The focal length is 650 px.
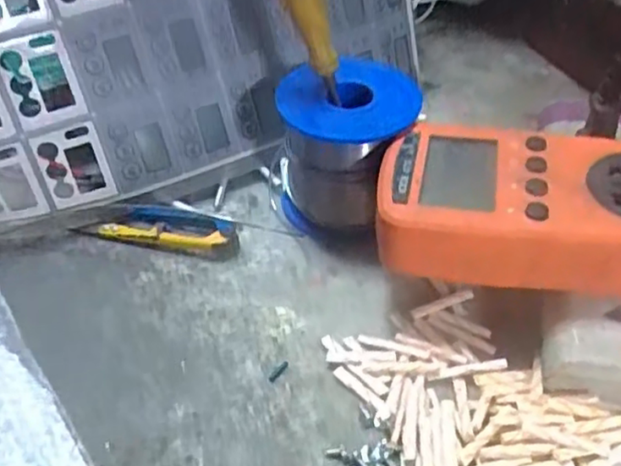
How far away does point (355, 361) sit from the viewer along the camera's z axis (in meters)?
0.265

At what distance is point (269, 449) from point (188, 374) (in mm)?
49

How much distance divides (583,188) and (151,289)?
0.620 feet

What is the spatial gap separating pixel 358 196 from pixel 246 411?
0.111 m

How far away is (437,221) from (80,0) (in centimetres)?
18.7

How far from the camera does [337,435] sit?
24.3 cm

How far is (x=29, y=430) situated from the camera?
0.725 feet

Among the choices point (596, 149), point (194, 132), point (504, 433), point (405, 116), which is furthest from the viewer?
point (194, 132)

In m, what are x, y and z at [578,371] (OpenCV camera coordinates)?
(0.100, 0.052, 0.241)

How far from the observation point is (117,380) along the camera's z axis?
26.2cm

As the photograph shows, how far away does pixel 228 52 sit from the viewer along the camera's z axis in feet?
1.065

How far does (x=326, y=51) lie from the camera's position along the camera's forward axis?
28.7 cm

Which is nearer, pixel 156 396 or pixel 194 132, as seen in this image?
pixel 156 396

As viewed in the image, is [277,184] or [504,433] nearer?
[504,433]

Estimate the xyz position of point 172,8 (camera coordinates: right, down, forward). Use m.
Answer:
(-0.065, -0.106, 0.307)

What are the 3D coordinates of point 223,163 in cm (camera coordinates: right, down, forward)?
(-4.5, -3.6, 33.9)

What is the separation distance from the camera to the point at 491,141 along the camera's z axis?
27.5 centimetres

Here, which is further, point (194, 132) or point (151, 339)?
point (194, 132)

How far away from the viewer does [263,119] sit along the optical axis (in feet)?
1.126

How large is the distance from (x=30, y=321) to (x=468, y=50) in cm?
32.5

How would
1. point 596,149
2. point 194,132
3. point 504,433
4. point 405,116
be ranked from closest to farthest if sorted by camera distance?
point 504,433
point 596,149
point 405,116
point 194,132

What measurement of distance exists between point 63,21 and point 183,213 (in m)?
0.103

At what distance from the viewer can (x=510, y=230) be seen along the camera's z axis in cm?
23.7
